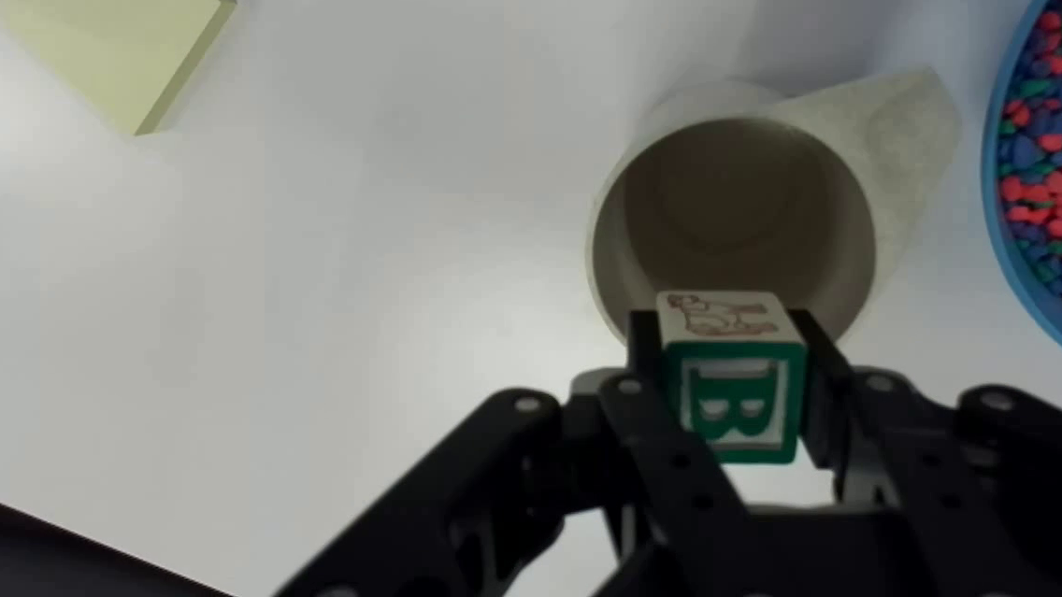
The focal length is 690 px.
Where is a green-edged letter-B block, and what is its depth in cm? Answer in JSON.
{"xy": [738, 404], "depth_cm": 15.0}
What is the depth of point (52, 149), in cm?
31.7
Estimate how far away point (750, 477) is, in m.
0.33
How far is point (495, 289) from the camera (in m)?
0.31
